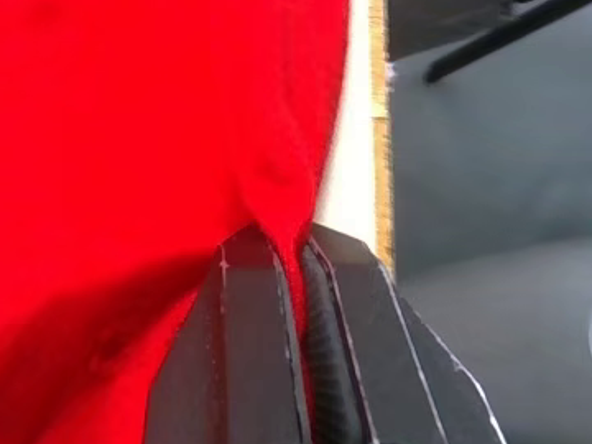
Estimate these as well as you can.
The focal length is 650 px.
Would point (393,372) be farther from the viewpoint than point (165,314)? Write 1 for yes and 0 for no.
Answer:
0
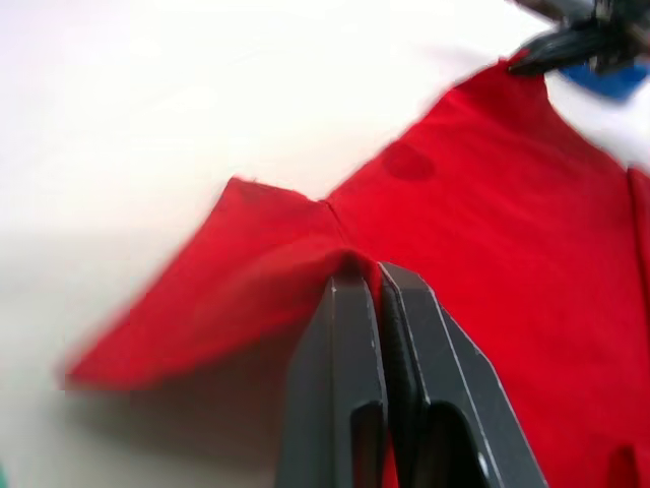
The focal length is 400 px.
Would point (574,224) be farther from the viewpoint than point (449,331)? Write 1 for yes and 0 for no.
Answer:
1
